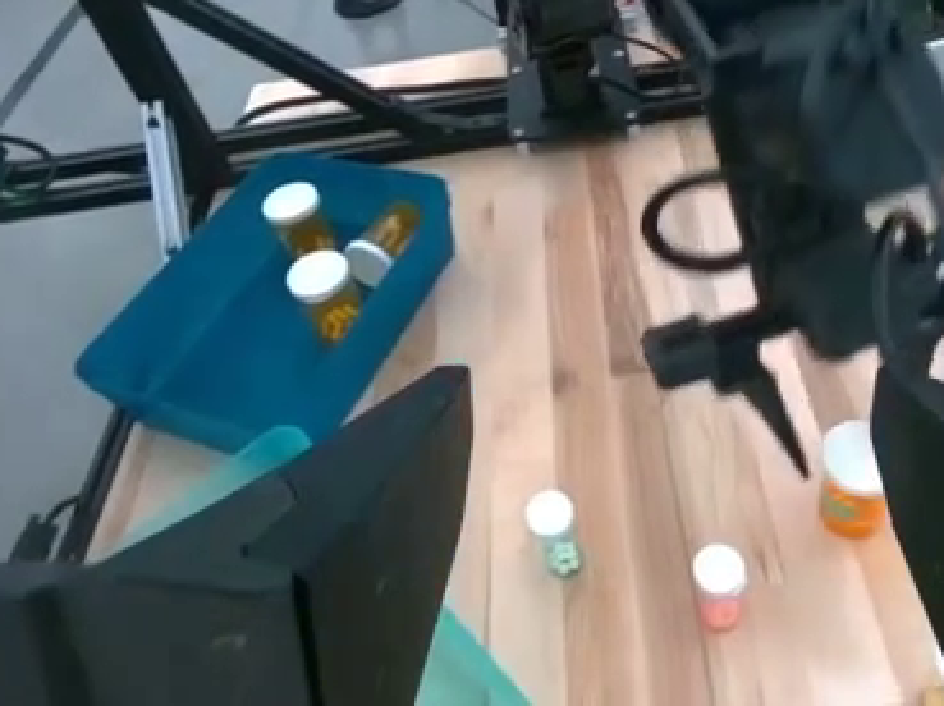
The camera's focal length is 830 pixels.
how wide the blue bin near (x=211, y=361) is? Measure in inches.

10.5 inches

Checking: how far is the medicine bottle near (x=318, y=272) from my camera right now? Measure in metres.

0.623 metres

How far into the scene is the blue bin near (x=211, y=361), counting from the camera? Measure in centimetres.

66.7 centimetres

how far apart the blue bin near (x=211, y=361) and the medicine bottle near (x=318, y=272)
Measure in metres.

0.133 metres

